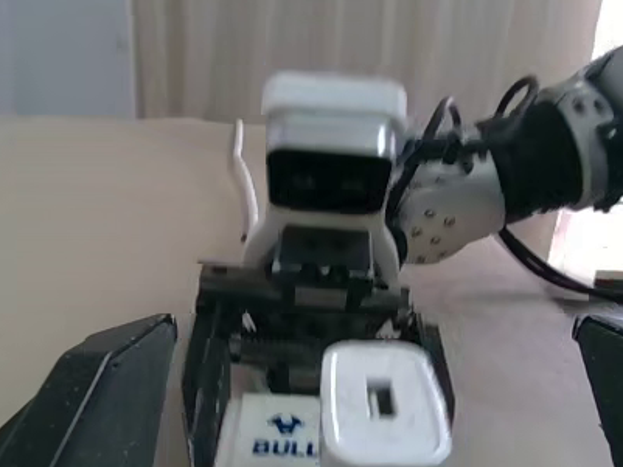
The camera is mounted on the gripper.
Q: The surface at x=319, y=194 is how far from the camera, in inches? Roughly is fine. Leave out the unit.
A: 9
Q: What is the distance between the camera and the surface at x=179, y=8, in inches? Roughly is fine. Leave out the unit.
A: 48
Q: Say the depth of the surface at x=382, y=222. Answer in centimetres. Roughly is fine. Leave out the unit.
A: 24
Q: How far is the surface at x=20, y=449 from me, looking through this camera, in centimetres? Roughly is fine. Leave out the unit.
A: 6
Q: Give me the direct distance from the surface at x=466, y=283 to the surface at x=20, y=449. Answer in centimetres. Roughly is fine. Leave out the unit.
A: 37
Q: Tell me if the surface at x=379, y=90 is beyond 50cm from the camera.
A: No
